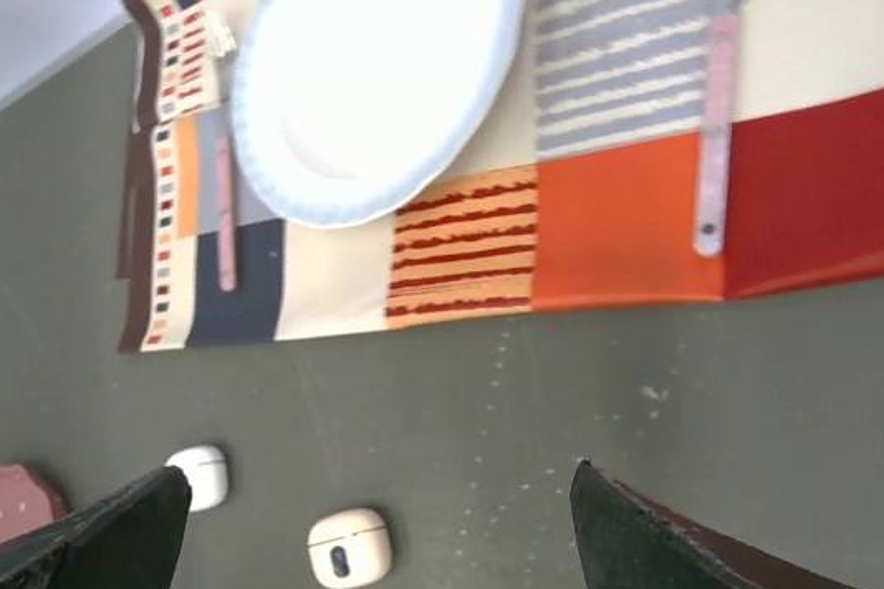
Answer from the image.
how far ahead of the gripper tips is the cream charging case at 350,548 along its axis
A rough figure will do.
approx. 0.09 m
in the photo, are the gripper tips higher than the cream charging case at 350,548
yes
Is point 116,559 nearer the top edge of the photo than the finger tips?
no
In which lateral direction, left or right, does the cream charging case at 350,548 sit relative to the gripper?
left
